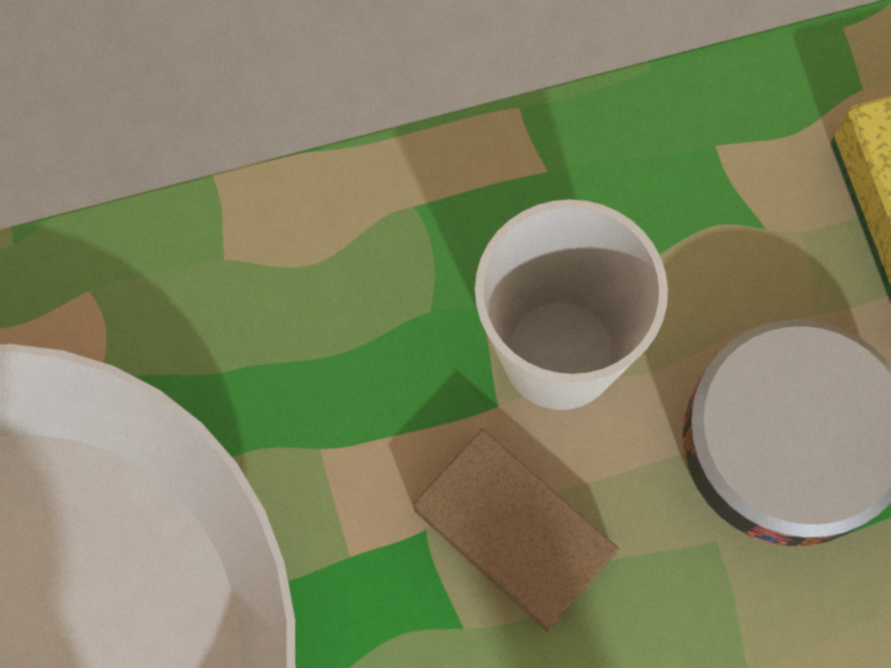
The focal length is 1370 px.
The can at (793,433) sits 0.519 m from the camera.
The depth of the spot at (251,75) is 1.440 m.
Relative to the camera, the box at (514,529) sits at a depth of 0.527 m.
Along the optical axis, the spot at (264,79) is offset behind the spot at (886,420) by 0.919 m.
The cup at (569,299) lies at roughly 0.565 m from the camera.
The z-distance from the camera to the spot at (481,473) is 0.534 m.
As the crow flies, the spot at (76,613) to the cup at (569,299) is 0.234 m.
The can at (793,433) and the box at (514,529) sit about 0.112 m from each other.
